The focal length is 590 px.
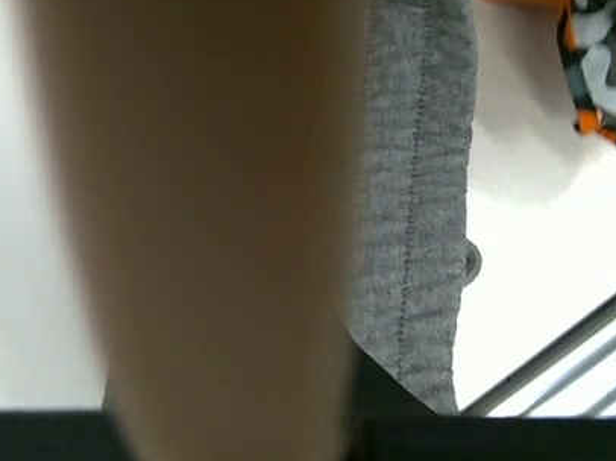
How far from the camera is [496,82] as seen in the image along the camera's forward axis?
45.4cm

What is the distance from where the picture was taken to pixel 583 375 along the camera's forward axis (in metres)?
0.439

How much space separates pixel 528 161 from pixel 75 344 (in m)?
0.366

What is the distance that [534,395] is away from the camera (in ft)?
1.435

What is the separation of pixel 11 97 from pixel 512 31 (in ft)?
1.272

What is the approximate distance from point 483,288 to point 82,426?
17.12 inches

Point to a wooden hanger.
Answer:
(213, 161)

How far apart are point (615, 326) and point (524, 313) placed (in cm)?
7.0

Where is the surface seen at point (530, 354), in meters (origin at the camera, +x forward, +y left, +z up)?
(0.440, -0.166, -0.092)

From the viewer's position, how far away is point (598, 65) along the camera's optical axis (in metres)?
0.327

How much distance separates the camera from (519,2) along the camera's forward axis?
1.474 feet

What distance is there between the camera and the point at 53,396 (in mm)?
430

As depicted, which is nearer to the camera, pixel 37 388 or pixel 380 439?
pixel 380 439

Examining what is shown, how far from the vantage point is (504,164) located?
0.449 m

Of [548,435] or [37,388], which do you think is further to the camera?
[37,388]

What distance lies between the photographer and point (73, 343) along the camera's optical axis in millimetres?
433

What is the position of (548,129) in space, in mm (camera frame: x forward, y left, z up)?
(452, -184, 77)
